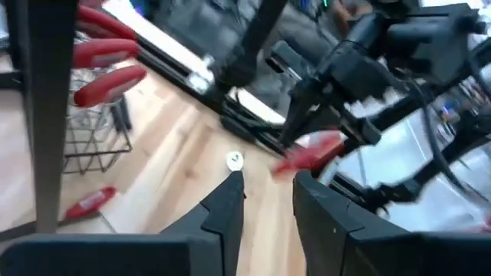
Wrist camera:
In order to align with the red handle @ (108, 87), should the arm translate left or right?

Left.

What's the depth of the red handle @ (108, 87) in this frame in centimetres? Round it.

About 19cm.

